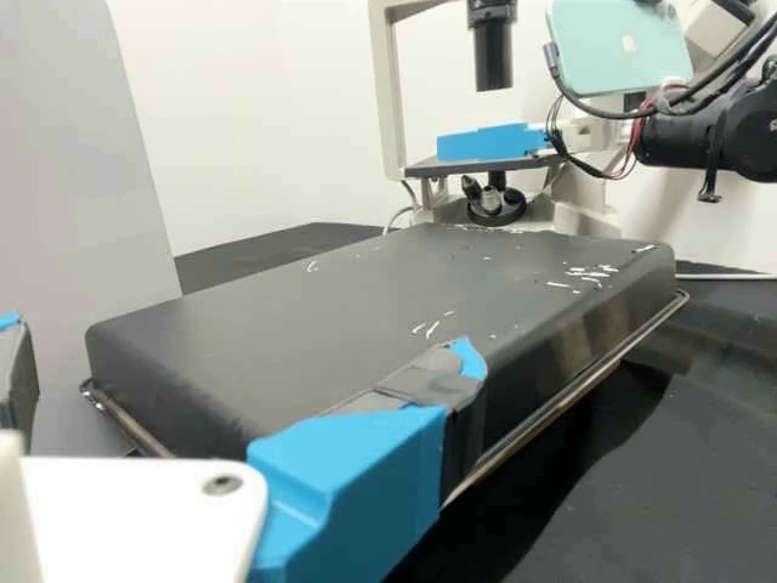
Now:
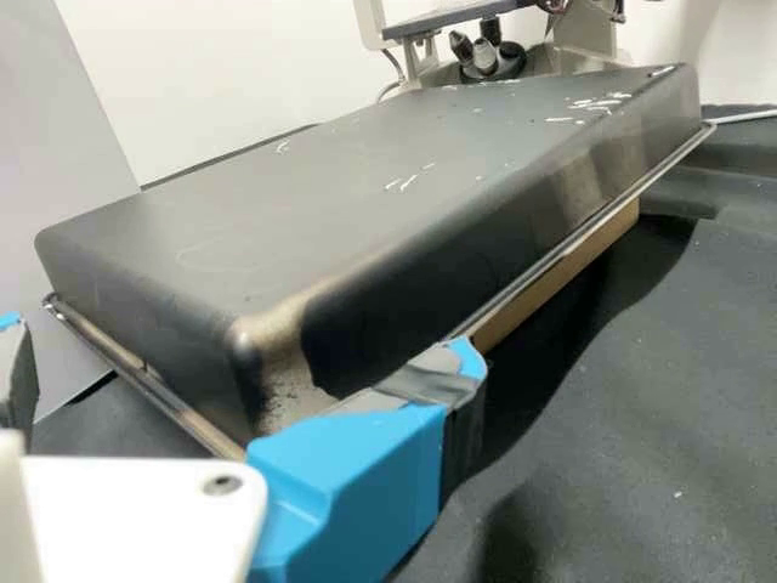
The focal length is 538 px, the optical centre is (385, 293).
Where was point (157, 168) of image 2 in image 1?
[169, 246]
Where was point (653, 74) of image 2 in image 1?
[637, 251]
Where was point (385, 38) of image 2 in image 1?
[406, 175]
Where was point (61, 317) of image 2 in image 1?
[100, 407]
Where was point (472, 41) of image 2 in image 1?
[482, 187]
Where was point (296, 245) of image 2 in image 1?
[340, 380]
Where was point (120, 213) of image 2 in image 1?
[169, 316]
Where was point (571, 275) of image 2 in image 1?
[559, 412]
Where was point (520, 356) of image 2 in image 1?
[512, 488]
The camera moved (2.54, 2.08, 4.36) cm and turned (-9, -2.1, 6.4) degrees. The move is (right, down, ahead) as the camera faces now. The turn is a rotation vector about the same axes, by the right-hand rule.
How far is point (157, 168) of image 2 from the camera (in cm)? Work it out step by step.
Same point in image 1: (169, 246)
Lens distortion: small
Corrected for the turn = (169, 246) rotated by (9, 2.1, -6.4) degrees = (178, 184)
Parallax in x = 178 - 157 = 21 px
Pixels from centre = 178 - 385 = -207 px
Depth = (focal length × move right - pixels from centre × move ahead) / parallax = (538 × 2.54 - (-207) × 4.36) / 21 = (1366.52 - (-902.52)) / 21 = 2269.04 / 21 = 108.0 cm
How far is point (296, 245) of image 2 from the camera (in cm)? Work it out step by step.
Same point in image 1: (340, 380)
Lens distortion: small
Corrected for the turn = (340, 380) rotated by (9, 2.1, -6.4) degrees = (365, 298)
Parallax in x = 365 - 296 = 69 px
Pixels from centre = 365 - 385 = -20 px
Depth = (focal length × move right - pixels from centre × move ahead) / parallax = (538 × 2.54 - (-20) × 4.36) / 69 = (1366.52 - (-87.2)) / 69 = 1453.72 / 69 = 21.1 cm
